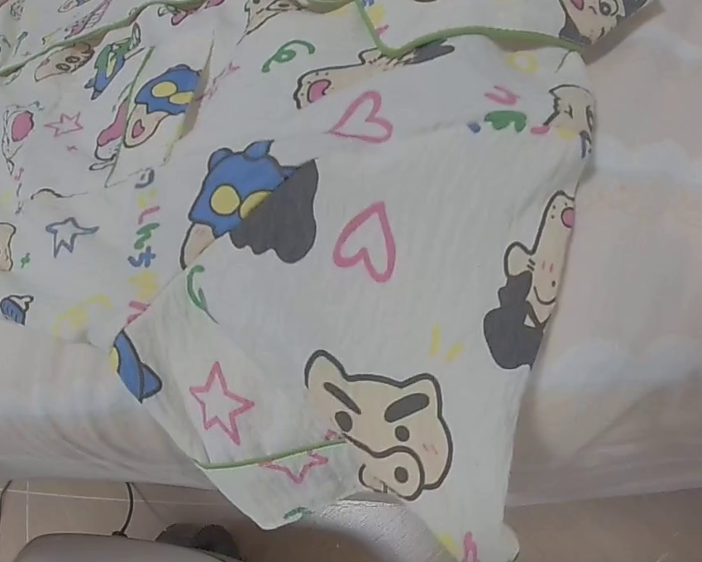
- Could you estimate how far pixel 606,507 is from the camera?
(A) 122.2 cm
(B) 214.9 cm
(C) 39.6 cm
(D) 69.5 cm
- C
- Judging by depth only, is pixel 409,542 nearer to the viewer than pixel 472,201?
(A) No
(B) Yes
- A
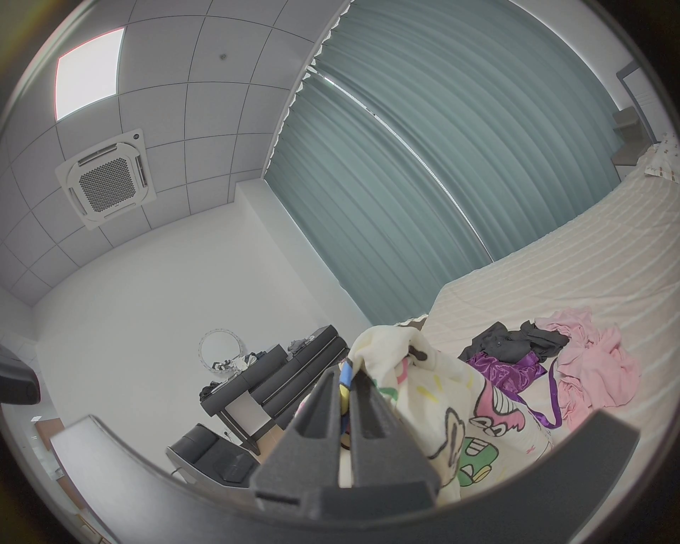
- Could you estimate how far pixel 285,233 is from the camera?
(A) 506.2 cm
(B) 111.2 cm
(C) 237.3 cm
- C
- Judging by depth only, is pixel 417,145 nearer to the viewer than pixel 265,171?
(A) No
(B) Yes
- B
